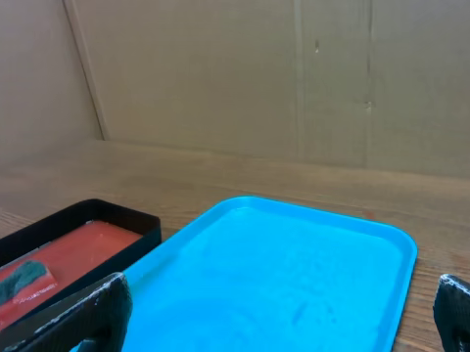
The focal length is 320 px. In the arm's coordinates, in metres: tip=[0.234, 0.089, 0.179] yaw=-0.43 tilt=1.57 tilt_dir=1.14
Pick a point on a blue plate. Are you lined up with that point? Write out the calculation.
Blue plate: pixel (280, 275)
Spot straight below the gripper: below the picture
Error right in the picture ~ -0.016 m
Error up in the picture ~ 0.212 m
Picture right, in the arm's axes = (cos(yaw), sin(yaw)) = (cos(-0.43), sin(-0.43)) = (0.909, -0.417)
Picture up, in the arm's axes = (-sin(yaw), cos(yaw)) = (0.417, 0.909)
Move = error right * picture right + error up * picture up = -0.016 * (0.909, -0.417) + 0.212 * (0.417, 0.909) = (0.074, 0.199) m
Goal = tip + move = (0.234, 0.089) + (0.074, 0.199) = (0.308, 0.288) m
Length of the move = sqrt(0.074**2 + 0.199**2) = 0.212 m
Lined up (within 0.02 m)? 0.212 >= 0.02, so no
